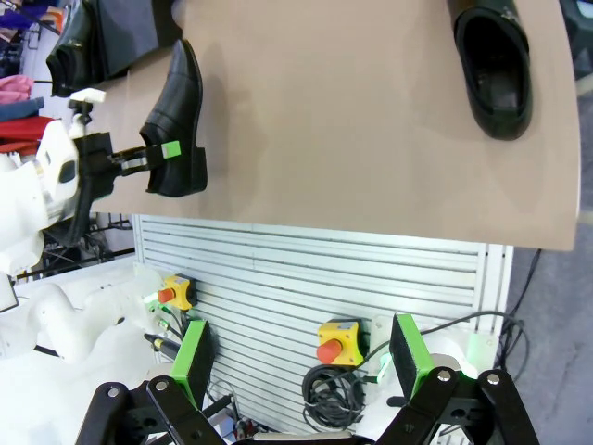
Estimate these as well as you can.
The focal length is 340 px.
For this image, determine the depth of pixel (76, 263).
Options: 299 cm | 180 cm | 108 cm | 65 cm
299 cm
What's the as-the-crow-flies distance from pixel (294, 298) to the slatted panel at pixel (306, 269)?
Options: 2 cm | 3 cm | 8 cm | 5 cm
8 cm
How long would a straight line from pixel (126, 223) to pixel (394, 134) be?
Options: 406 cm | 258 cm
258 cm
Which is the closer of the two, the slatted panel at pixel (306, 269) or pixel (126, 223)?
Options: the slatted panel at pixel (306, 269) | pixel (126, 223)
the slatted panel at pixel (306, 269)
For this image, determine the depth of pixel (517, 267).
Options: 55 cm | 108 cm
108 cm
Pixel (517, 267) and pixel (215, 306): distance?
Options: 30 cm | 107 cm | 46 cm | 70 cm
107 cm
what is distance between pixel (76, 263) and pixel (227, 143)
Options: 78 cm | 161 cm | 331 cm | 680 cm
331 cm
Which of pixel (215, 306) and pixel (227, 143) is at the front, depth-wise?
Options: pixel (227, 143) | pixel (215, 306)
pixel (227, 143)
